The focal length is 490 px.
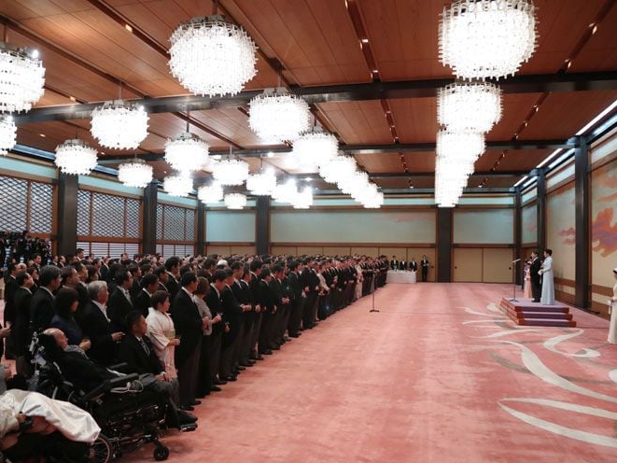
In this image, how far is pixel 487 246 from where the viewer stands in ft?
80.5

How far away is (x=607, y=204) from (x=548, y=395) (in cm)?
789

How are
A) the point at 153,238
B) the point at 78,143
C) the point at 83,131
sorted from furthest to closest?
1. the point at 153,238
2. the point at 83,131
3. the point at 78,143

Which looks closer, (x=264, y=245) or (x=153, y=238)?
(x=153, y=238)

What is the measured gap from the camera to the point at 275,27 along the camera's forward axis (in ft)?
19.7

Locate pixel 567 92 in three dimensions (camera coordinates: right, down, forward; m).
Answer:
(4.64, -2.48, 8.91)

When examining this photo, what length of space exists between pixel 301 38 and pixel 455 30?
3.16 meters

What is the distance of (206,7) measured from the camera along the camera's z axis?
218 inches

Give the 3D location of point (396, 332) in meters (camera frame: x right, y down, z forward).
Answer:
(1.66, 1.92, 9.40)

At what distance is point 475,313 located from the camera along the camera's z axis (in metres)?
12.4

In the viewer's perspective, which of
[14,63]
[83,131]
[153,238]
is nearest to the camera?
[14,63]

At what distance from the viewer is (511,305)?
37.8 ft

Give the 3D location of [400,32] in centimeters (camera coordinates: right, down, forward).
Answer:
(115, -249, 617)

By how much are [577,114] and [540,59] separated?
4062 mm

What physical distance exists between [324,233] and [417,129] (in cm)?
1495

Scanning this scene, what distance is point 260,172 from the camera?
672 inches

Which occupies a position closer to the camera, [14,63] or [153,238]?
[14,63]

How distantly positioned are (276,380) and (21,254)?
405 inches

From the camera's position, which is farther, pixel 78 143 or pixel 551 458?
pixel 78 143

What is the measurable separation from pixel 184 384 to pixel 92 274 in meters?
3.09

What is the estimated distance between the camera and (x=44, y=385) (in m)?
3.47

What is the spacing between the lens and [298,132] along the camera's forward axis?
5948mm

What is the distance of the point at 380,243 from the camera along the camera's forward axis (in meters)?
25.5
